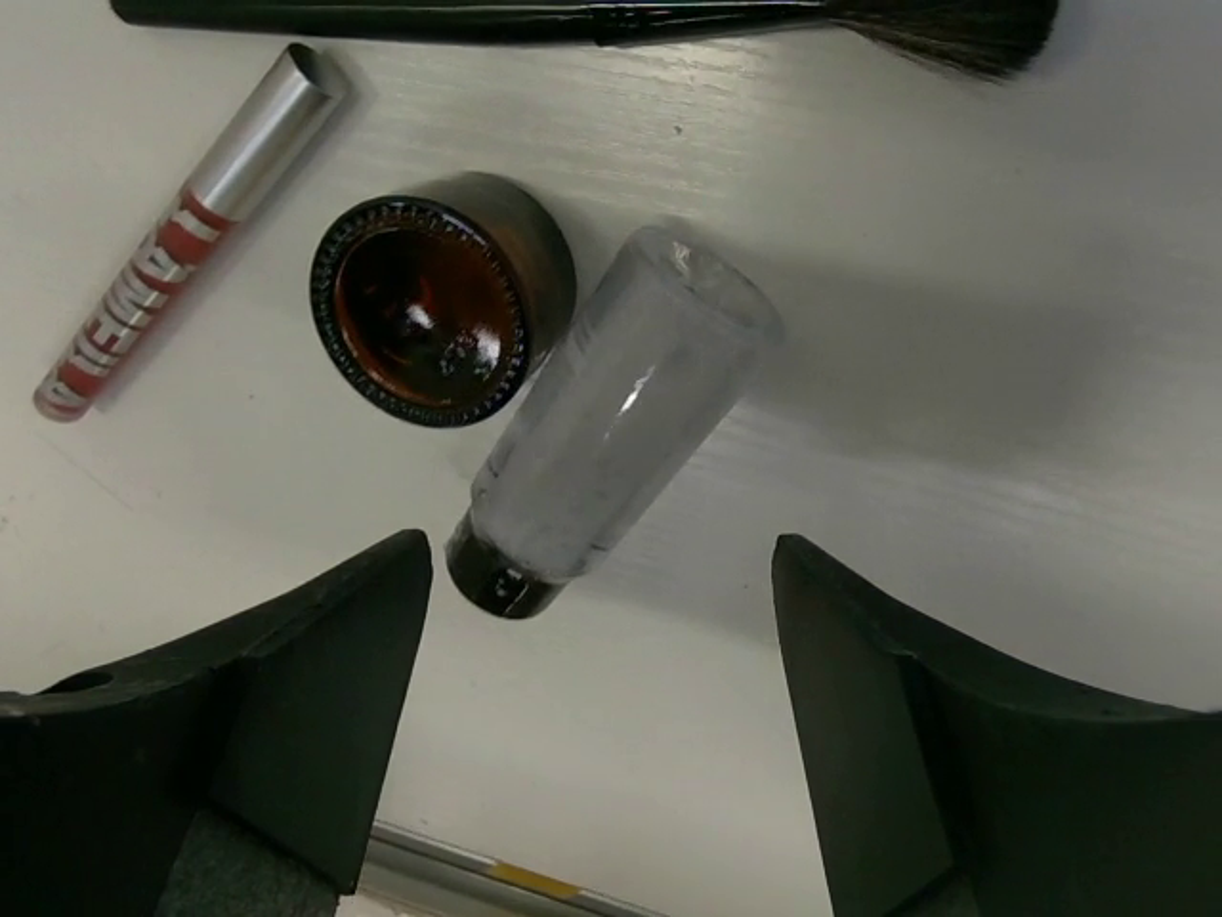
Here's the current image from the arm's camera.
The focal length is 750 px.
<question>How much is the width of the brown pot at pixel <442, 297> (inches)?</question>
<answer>approximately 2.0 inches</answer>
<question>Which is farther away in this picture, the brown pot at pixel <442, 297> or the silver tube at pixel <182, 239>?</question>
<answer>the silver tube</answer>
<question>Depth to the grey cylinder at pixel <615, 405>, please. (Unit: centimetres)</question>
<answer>approximately 14.0 centimetres</answer>
